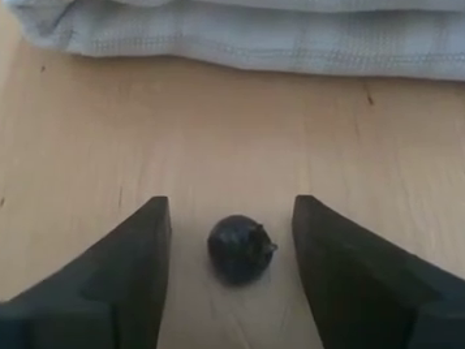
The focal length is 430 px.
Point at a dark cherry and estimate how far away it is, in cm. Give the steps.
Position in the image: (242, 246)
Endpoints: (215, 226), (262, 273)
Size in pixels = sqrt((262 - 215)^2 + (273 - 226)^2) = 66 px
Real size ≈ 1.7 cm
Distance from the camera = focal length * real size / size in pixels = 430 * 1.7 / 66 = 11.1 cm
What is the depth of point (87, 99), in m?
0.14
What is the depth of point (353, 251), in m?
0.08
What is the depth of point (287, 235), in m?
0.11
